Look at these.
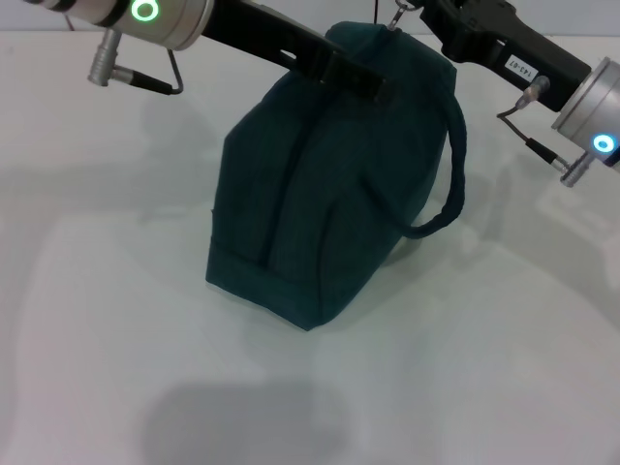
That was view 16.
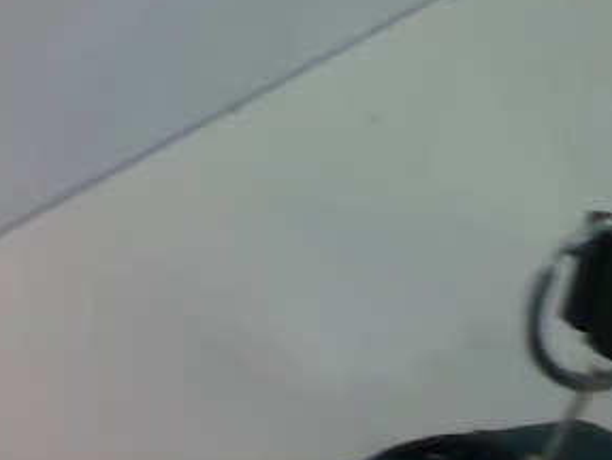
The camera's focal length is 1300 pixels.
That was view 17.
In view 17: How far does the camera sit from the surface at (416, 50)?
63.4 cm.
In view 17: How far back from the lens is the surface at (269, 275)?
51.1 cm.
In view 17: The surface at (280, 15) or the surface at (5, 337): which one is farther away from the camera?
The surface at (280, 15).
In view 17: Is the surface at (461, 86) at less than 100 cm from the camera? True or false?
True.
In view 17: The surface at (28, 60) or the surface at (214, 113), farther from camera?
The surface at (214, 113).
